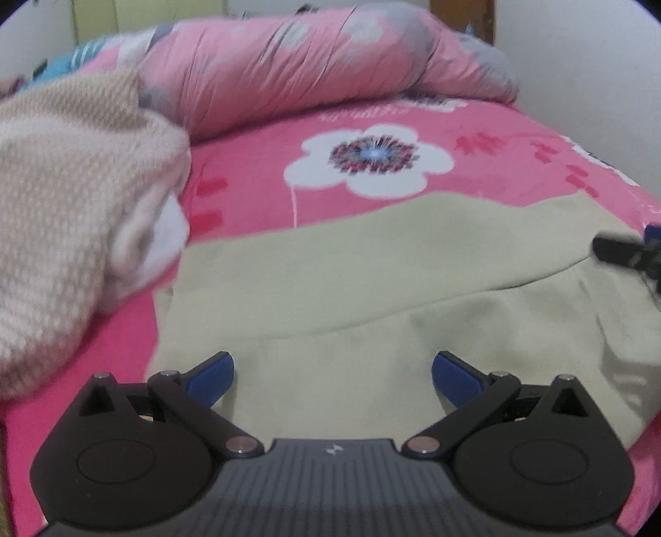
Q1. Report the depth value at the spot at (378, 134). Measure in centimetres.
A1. The spot at (378, 134) has a depth from the camera of 47.2 cm.

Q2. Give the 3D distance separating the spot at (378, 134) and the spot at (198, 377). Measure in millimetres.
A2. The straight-line distance between the spot at (378, 134) and the spot at (198, 377) is 483 mm.

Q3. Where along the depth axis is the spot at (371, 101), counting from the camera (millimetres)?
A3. The camera is separated from the spot at (371, 101) by 619 mm.

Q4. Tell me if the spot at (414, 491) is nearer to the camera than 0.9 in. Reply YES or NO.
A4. NO.

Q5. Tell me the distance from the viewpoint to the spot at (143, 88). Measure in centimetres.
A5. The distance from the camera to the spot at (143, 88) is 37.1 cm.

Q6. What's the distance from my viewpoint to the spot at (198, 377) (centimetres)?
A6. The range from the camera to the spot at (198, 377) is 10.2 cm.

